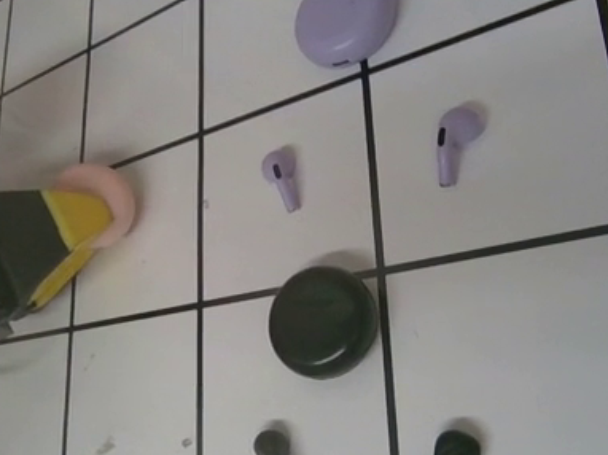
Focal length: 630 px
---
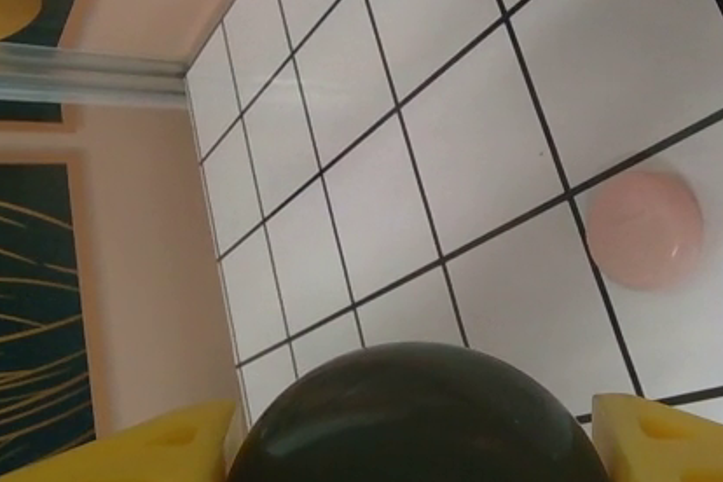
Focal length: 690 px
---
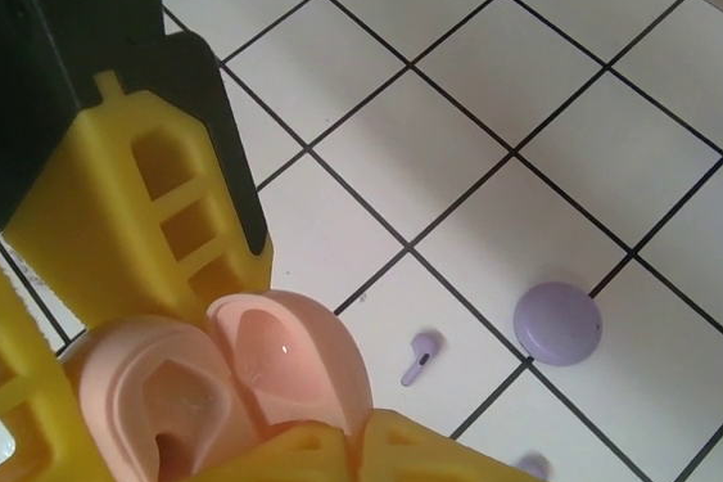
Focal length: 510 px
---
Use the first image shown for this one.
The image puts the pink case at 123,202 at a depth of 358 mm.
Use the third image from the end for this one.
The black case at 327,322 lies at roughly 265 mm from the camera.
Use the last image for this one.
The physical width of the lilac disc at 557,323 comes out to 48 mm.
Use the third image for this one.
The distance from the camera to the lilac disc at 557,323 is 289 mm.
